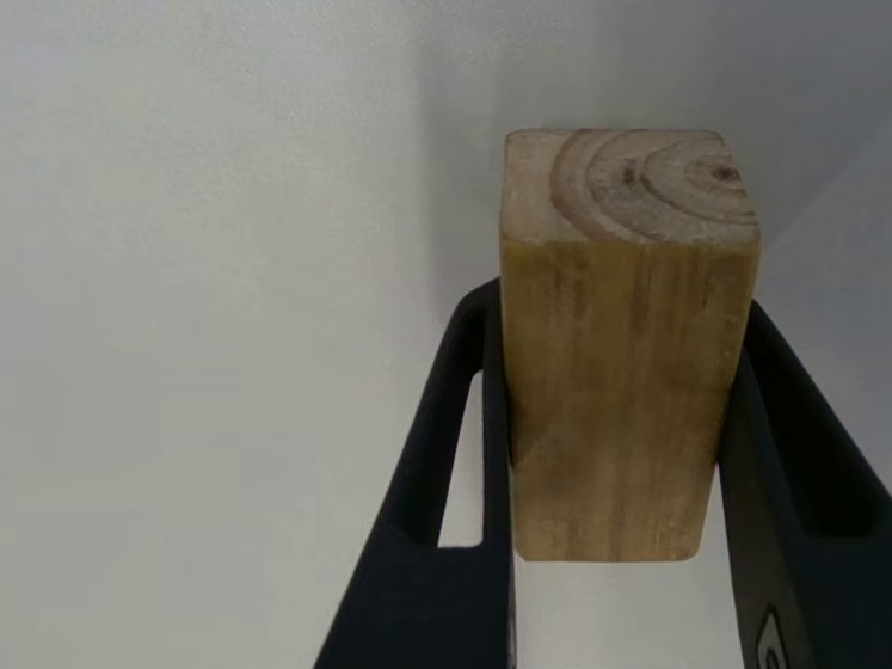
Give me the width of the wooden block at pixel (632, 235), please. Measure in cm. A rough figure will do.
~3 cm
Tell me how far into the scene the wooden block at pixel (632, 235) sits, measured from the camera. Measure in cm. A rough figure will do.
~9 cm
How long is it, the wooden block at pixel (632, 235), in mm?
~64 mm
